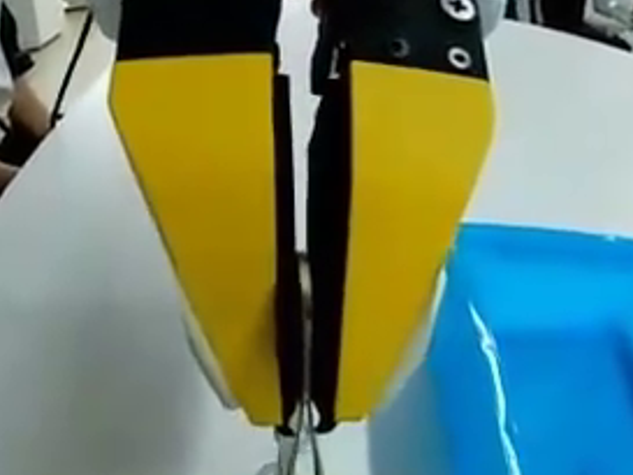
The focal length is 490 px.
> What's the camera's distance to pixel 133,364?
179 millimeters.
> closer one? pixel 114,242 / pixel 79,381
Pixel 79,381.
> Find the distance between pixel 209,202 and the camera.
57 millimeters.
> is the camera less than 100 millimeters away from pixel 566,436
No.
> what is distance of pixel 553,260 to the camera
179 millimeters.
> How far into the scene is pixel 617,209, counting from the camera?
293 millimeters.
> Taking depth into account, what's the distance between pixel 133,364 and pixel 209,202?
146 millimeters.
